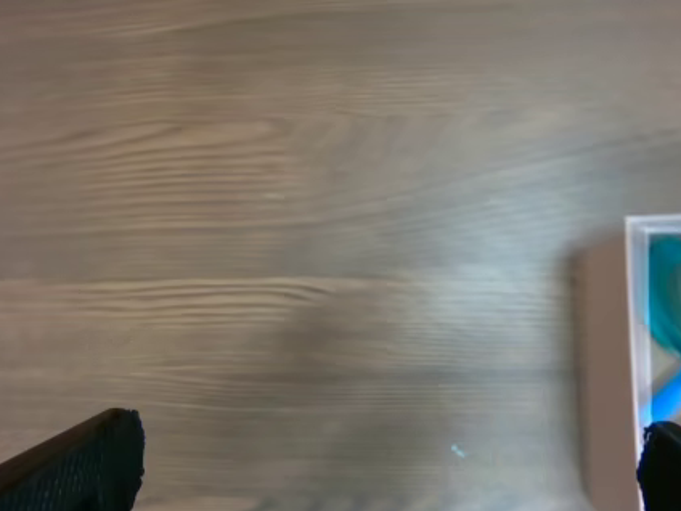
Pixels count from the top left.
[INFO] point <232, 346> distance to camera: 40.2 centimetres
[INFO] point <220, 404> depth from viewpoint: 39.9 centimetres
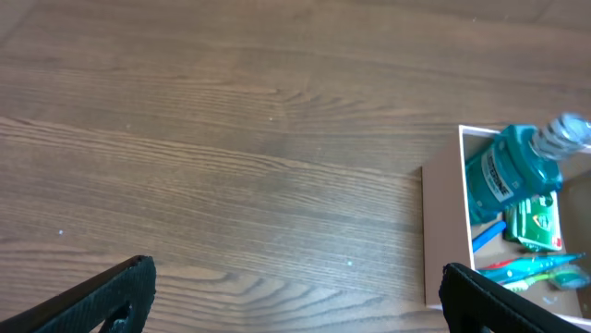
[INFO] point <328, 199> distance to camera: 39.6 centimetres
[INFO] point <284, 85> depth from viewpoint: 47.9 centimetres
